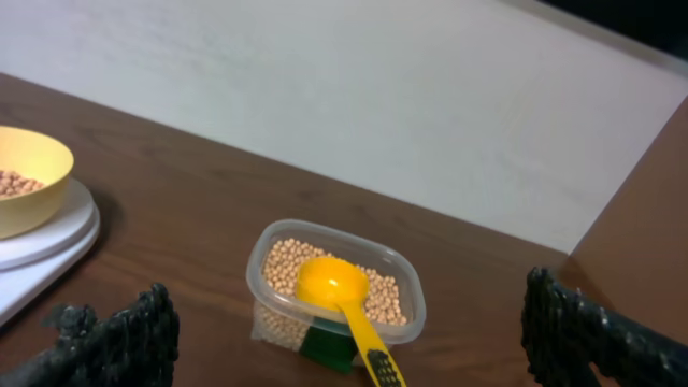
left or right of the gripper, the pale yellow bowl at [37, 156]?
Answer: left
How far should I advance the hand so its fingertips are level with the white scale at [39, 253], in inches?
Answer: 6.1
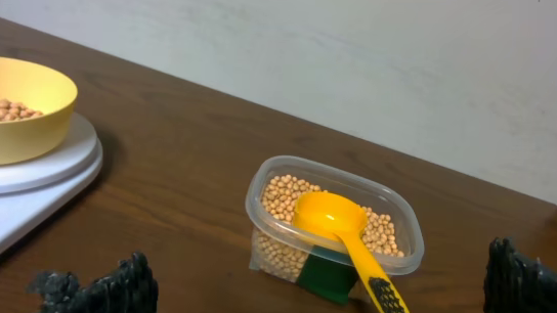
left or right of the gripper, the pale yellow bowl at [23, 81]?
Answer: left
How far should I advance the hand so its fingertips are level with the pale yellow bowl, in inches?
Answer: 9.4
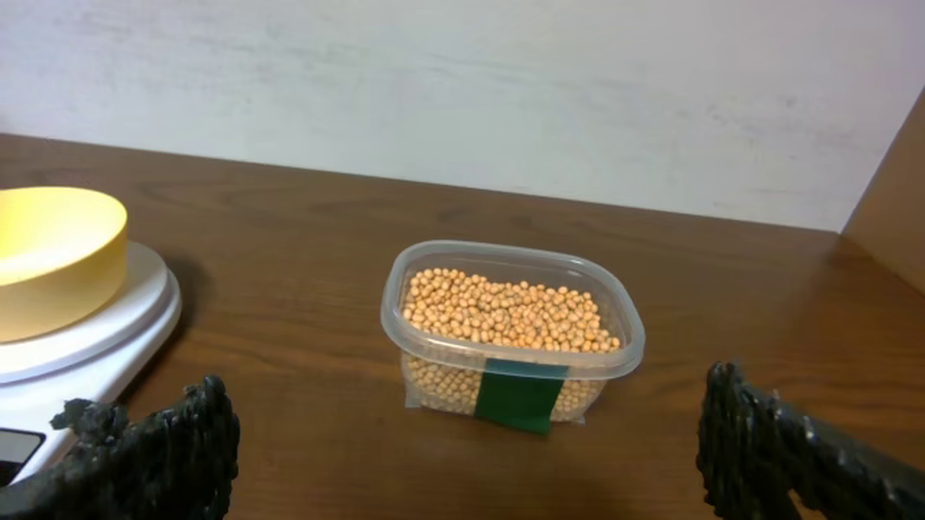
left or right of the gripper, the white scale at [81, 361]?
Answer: left
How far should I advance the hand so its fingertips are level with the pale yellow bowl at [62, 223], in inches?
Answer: 8.8
